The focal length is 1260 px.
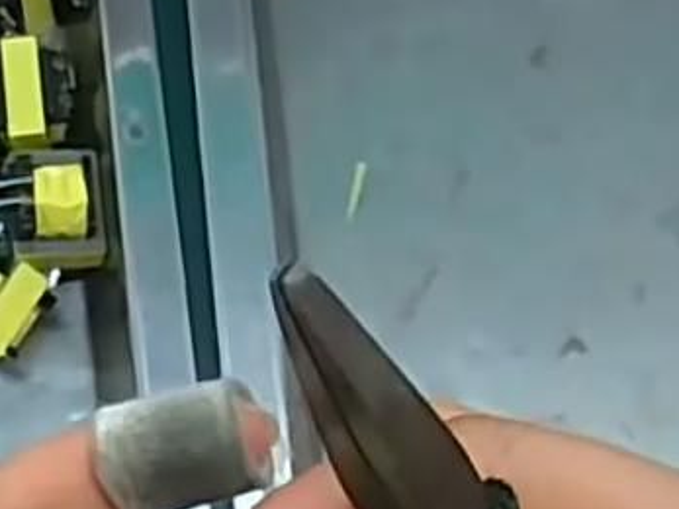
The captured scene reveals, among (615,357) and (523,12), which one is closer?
(615,357)

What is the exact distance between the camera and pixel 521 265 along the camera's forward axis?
0.285 m

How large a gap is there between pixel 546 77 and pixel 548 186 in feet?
0.095

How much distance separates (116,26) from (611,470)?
15.5cm

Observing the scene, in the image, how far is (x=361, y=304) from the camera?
27.6 cm

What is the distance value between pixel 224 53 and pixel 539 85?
0.077 metres

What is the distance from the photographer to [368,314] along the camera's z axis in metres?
0.276

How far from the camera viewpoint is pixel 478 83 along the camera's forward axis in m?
0.303

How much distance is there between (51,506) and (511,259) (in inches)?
5.67

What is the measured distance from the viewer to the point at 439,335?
277 mm

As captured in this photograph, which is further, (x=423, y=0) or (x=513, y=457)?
(x=423, y=0)

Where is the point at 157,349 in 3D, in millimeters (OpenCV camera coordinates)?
(-36, 19, 247)

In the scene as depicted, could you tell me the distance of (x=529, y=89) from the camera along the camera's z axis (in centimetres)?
30.2

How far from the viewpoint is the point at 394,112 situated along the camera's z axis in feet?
0.975

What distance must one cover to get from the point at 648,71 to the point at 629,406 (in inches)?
3.28

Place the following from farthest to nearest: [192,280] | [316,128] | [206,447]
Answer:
[316,128]
[192,280]
[206,447]

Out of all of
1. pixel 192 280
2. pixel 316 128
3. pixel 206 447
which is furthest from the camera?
pixel 316 128

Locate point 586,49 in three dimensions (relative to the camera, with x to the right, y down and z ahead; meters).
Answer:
(0.059, -0.049, 0.307)

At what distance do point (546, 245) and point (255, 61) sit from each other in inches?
3.05

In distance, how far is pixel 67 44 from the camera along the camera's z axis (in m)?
0.290

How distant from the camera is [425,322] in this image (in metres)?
0.277

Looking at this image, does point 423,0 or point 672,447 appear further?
point 423,0

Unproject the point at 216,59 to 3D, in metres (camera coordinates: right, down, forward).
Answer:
(-0.027, -0.043, 0.278)
